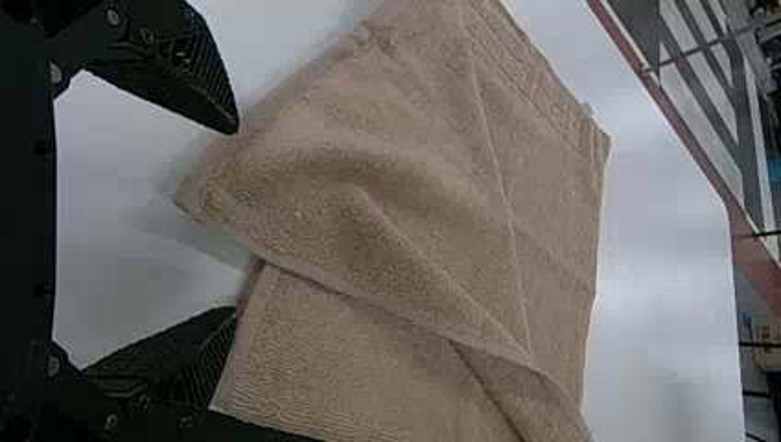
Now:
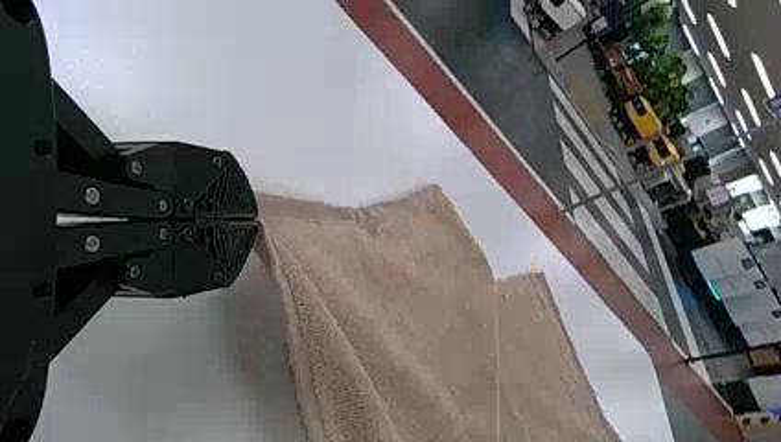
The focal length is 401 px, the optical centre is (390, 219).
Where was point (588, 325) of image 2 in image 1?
[669, 170]
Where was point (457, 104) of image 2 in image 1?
out of view
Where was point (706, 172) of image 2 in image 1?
out of view
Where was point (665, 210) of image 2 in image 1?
[777, 69]
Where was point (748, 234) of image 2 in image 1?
out of view
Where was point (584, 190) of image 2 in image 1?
[678, 44]
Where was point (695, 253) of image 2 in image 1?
out of view
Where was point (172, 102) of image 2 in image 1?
out of view
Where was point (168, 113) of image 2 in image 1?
out of view
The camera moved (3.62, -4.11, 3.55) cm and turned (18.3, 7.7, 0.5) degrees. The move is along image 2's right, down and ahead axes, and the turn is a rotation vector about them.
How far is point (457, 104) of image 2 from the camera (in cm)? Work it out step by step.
Same point in image 1: out of view, so can't triangulate
Estimated depth ~ 289.9 cm
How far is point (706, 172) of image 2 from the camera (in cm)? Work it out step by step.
Same point in image 1: out of view, so can't triangulate
Estimated depth ~ 608.2 cm
